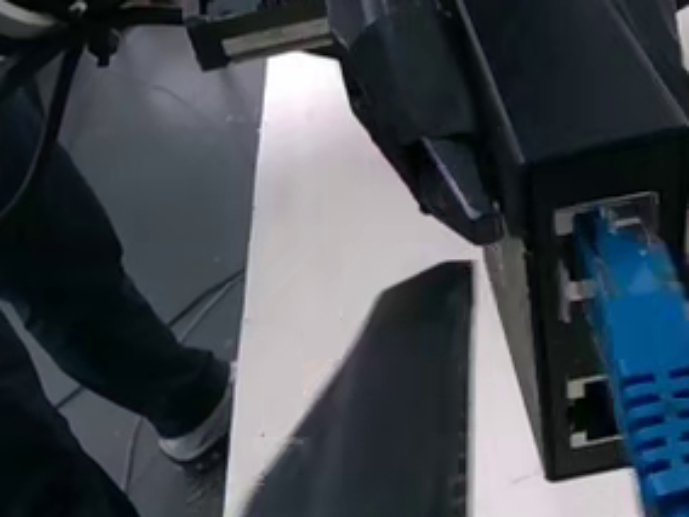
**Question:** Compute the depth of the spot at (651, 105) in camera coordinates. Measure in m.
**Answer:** 0.10 m

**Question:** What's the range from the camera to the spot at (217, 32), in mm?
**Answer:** 166 mm

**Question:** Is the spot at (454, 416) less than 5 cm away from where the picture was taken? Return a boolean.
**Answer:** false

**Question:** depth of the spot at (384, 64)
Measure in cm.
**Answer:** 12 cm

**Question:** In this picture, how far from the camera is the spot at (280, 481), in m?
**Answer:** 0.07 m

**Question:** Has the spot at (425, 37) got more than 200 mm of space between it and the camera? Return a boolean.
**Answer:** false

